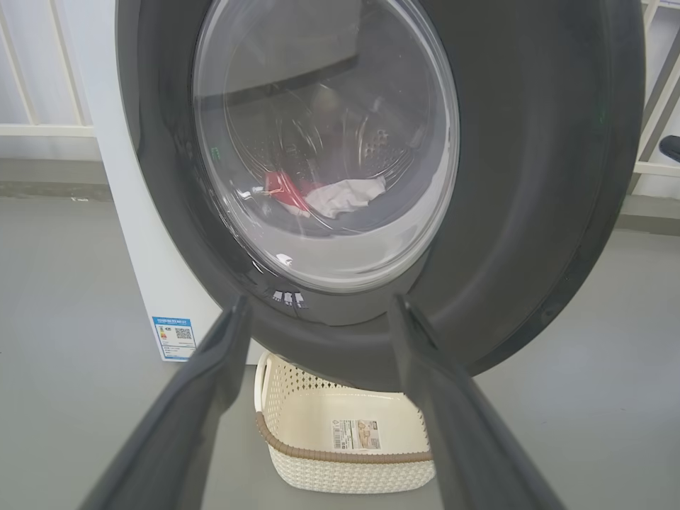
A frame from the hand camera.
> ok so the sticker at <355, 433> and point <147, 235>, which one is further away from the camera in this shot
the sticker at <355, 433>
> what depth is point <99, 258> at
0.910 meters
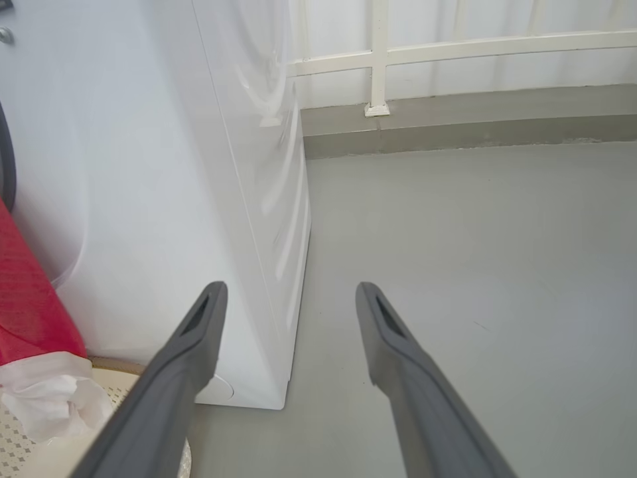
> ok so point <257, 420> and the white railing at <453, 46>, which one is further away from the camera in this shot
the white railing at <453, 46>
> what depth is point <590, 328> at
0.481 meters
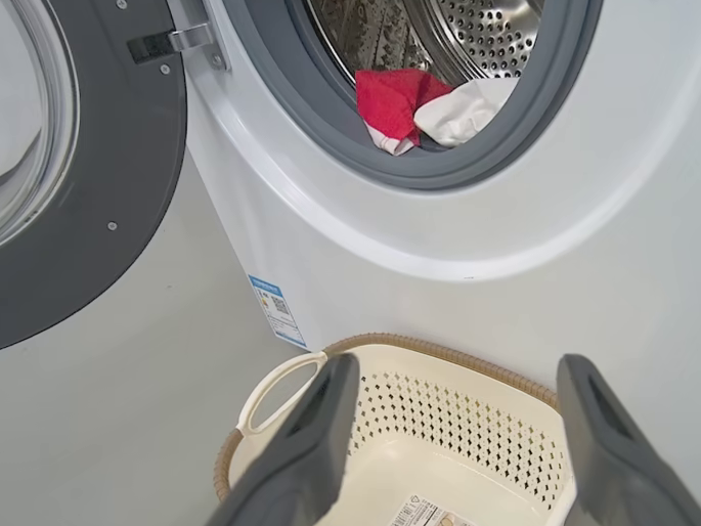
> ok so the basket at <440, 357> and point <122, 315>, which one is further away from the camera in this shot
point <122, 315>
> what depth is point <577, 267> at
0.329 meters
